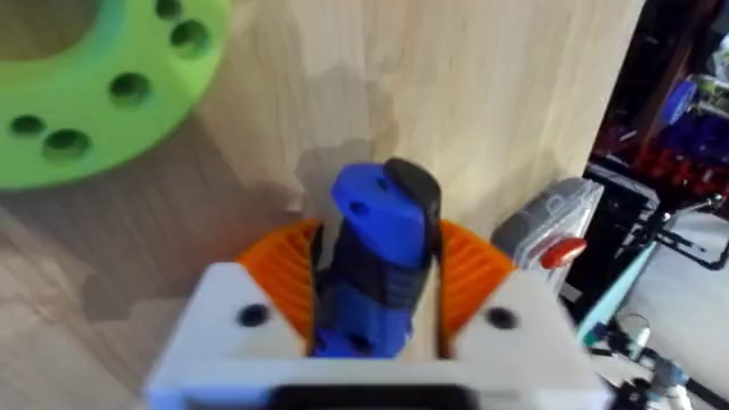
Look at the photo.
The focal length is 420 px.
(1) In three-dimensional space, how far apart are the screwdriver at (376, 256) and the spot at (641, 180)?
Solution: about 251.1 cm
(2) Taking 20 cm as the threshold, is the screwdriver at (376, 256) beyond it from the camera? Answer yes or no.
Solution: no
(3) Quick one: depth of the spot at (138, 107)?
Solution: about 9.9 cm
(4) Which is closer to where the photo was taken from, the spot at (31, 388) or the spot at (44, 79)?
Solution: the spot at (44, 79)
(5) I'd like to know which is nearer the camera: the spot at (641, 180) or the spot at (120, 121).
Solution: the spot at (120, 121)
